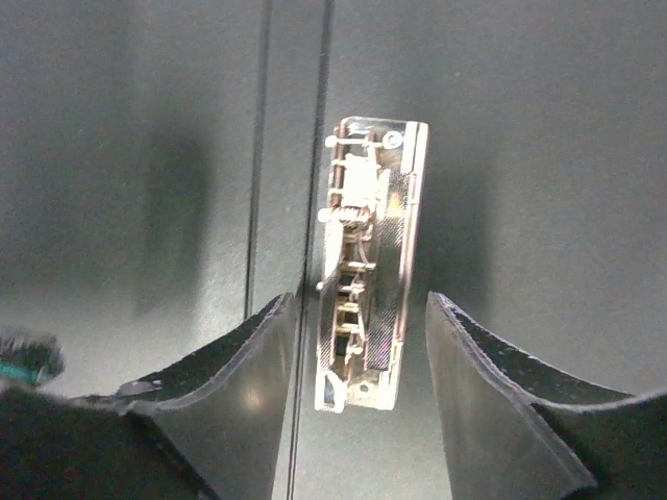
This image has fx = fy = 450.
**Checking: how far is the spot at pixel (504, 206) from my camera right now? Roughly is fine.**
about 15 cm

**Along the viewing direction, how far away is the spot at pixel (172, 317)? Roughly is fine.**
about 17 cm

**Does the spot at pixel (401, 330) lie beyond 40 cm of the camera? (yes/no)**
no

**Relative to the camera, is the spot at pixel (182, 130) nearer than the spot at pixel (599, 459)? (yes/no)**
no

**Need depth of the spot at pixel (147, 183) from the camera. Roughly is fine.**
about 17 cm

